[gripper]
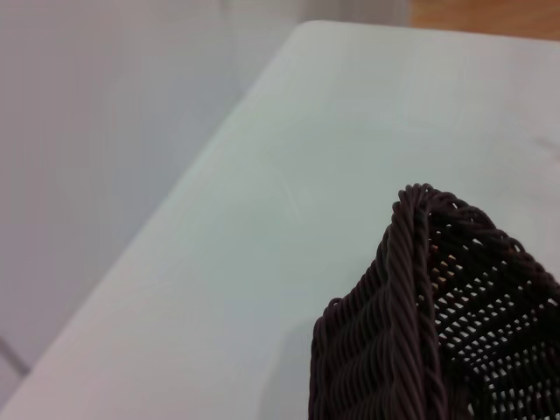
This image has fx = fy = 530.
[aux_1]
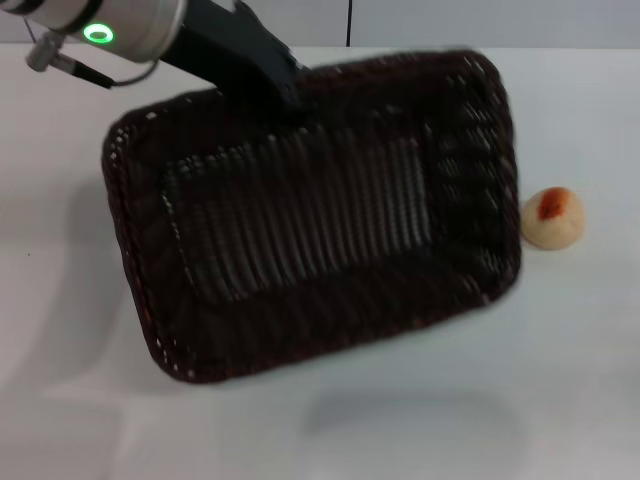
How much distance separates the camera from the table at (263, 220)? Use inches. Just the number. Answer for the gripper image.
20.7
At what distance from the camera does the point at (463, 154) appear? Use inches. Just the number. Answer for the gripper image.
21.7
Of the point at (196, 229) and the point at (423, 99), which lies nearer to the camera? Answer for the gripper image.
point at (196, 229)
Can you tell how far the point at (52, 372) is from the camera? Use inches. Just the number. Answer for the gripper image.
17.0
